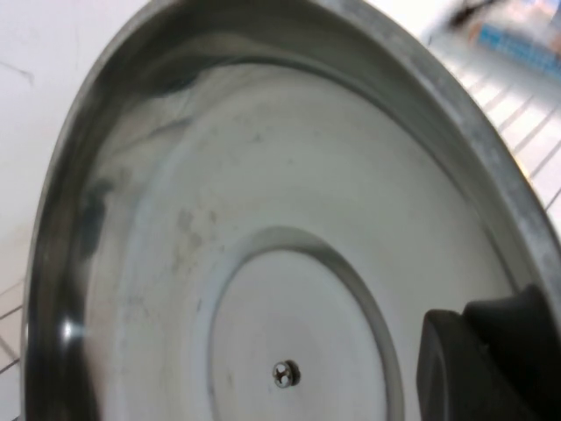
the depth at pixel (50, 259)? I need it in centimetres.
21.8 centimetres
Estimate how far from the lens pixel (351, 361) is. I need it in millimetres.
167 millimetres
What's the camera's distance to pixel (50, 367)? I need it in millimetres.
214 millimetres
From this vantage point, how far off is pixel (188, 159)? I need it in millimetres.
203 millimetres
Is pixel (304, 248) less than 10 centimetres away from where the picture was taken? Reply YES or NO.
NO
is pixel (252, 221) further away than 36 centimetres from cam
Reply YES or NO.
NO
